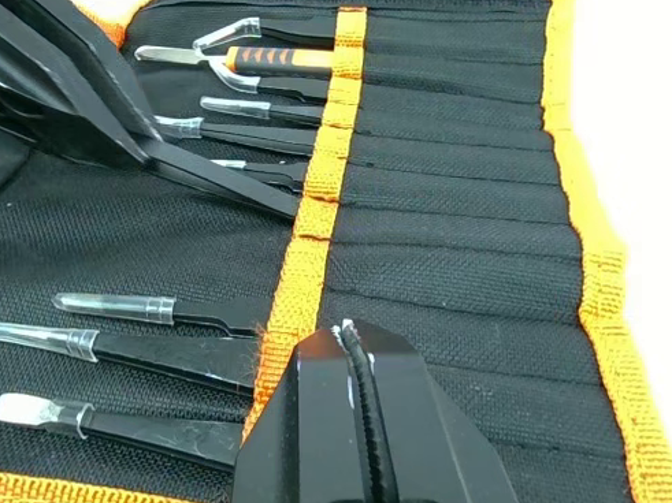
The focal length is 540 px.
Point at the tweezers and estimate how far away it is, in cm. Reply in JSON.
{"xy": [22, 62], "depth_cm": 11.5}
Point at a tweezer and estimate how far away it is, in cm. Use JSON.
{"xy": [204, 443], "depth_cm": 10.3}
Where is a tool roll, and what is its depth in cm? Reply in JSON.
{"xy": [450, 228], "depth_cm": 13.6}
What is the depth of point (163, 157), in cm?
13.7
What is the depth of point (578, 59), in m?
0.178
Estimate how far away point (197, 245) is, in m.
0.137
